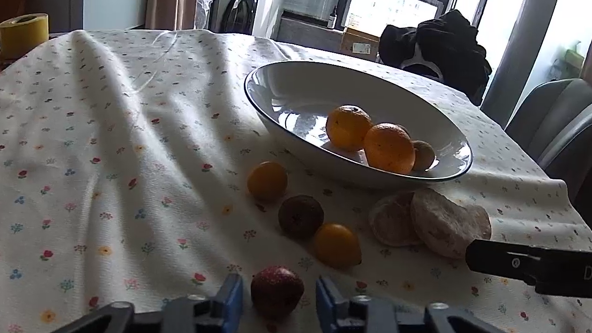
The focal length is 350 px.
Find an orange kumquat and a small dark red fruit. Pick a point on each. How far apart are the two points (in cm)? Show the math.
Orange kumquat: at (336, 244), depth ≈ 18.3 cm
Small dark red fruit: at (276, 290), depth ≈ 15.0 cm
Difference in the image plane ≈ 3.5 cm
Depth difference = 18.3 − 15.0 = 3.3 cm
Straight-line distance = √(difference in the image plane² + depth difference²) = √(3.5² + 3.3²) = 4.8 cm
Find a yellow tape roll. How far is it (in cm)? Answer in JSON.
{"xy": [23, 34], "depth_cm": 34.1}
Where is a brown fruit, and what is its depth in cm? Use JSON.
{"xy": [300, 215], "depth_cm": 19.6}
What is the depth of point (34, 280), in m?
0.141
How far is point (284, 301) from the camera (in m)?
0.151
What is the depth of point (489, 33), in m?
1.432
